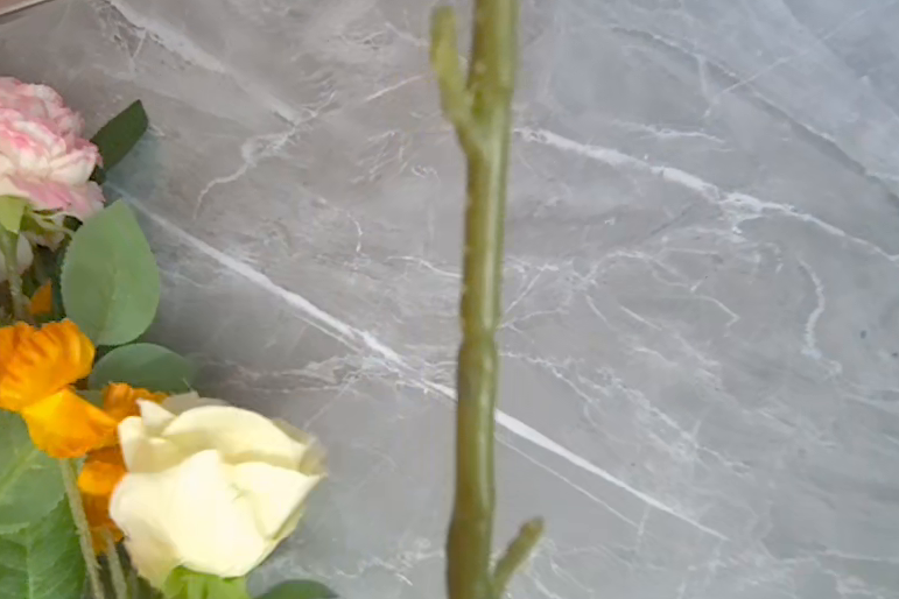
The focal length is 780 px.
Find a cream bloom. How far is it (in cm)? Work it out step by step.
Position in the image: (219, 471)
Edge pixels: (117, 484), (303, 504)
Apparent size = sqrt((303 - 117)^2 + (504 - 484)^2) = 187 px
Physical size: about 6.1 cm
Distance from the camera = focal length * physical size / apparent size = 780 * 6.1 / 187 = 25.4 cm
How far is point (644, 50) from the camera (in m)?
0.373
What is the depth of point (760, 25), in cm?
37.5
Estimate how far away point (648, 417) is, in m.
0.331
